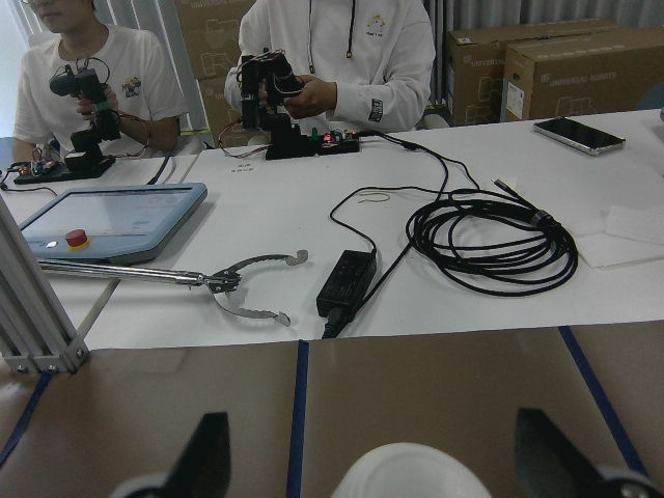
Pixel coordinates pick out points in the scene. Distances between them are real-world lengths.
[INFO] the spot at x=523, y=405 distance from the spot at x=64, y=270: 61.7 cm
[INFO] distance from camera to the spot at x=64, y=270: 67.6 cm
[INFO] the spot at x=523, y=405 observed depth: 37.3 cm
